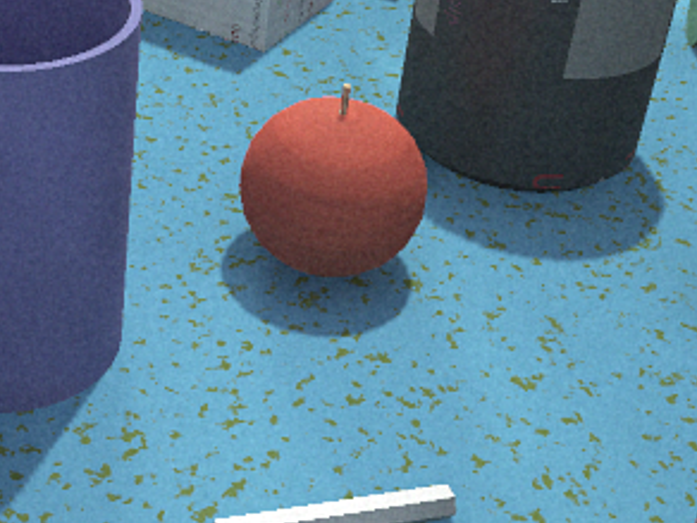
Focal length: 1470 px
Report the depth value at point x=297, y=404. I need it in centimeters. 44.4 cm or so.
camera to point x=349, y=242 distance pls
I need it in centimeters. About 46.8 cm.
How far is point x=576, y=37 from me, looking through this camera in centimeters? Point x=576, y=37 sits about 51.4 cm away.
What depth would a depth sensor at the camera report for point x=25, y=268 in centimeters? Point x=25, y=268 sits about 39.3 cm away.
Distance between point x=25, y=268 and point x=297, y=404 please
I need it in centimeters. Straight line: 9.6 cm.
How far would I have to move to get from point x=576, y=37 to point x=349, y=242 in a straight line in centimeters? approx 11.2 cm
